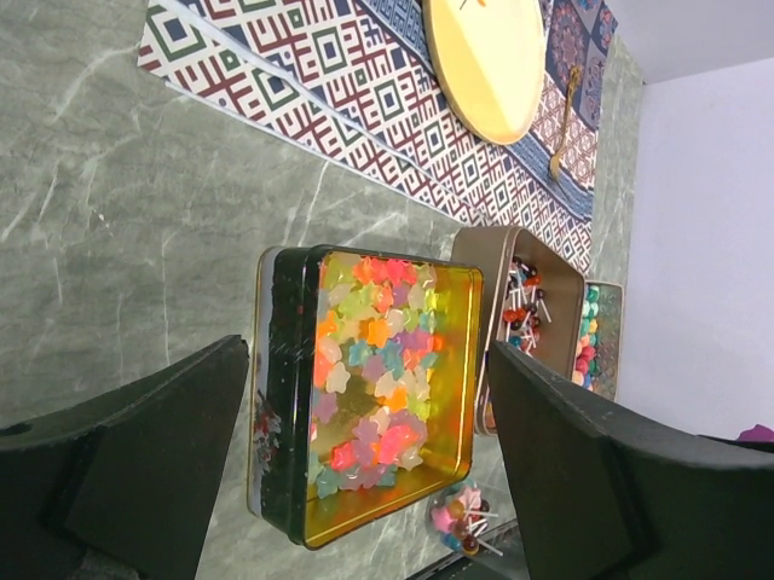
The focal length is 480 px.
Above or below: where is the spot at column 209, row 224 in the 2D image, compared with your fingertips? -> above
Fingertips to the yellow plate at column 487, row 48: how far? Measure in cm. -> 39.8cm
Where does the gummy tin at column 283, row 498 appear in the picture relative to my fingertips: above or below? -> below
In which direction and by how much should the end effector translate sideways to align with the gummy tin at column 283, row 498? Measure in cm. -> 5.0cm to the left
